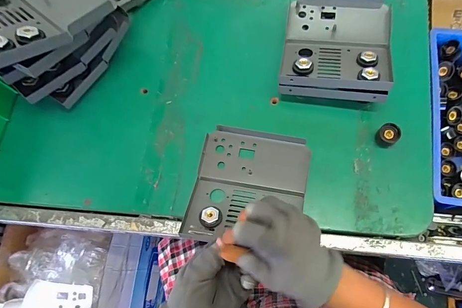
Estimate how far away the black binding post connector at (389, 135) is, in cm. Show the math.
Opposite edges: (375, 135), (401, 135)
True size: about 3.8 cm
Size in the image = 401 - 375 = 26 px
Focal length: about 300 px
Distance from the camera = focal length * true size / size in the image = 300 * 3.8 / 26 = 43.8 cm
